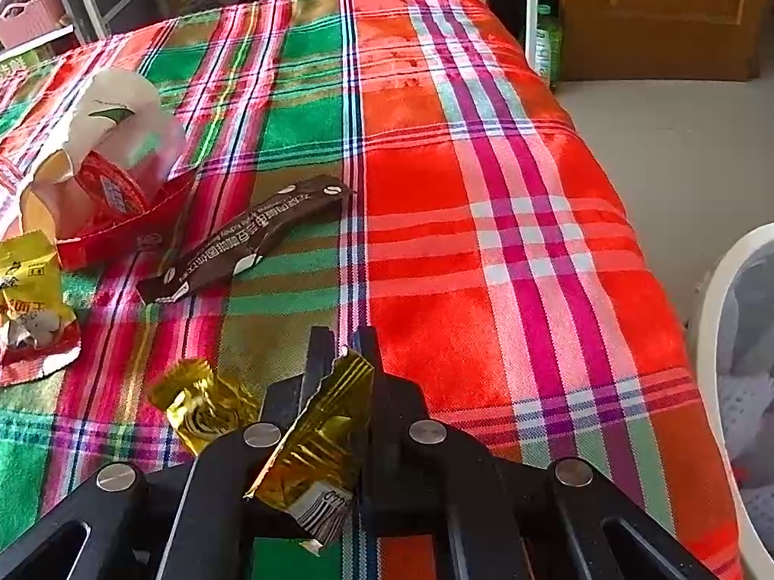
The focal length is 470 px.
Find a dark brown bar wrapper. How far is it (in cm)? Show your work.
Position in the image: (248, 232)
Opposite edges: (141, 299), (343, 184)
Size in pixels = √((343 - 141)² + (299 - 184)²) = 232 px
Real size ≈ 9.2 cm
Distance = focal length × real size / size in pixels = 470 × 9.2 / 232 = 18.6 cm
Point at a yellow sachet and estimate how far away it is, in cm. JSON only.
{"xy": [24, 288], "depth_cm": 15.7}
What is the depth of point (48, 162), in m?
0.14
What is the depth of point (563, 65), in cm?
108.3
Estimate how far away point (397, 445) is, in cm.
7.8
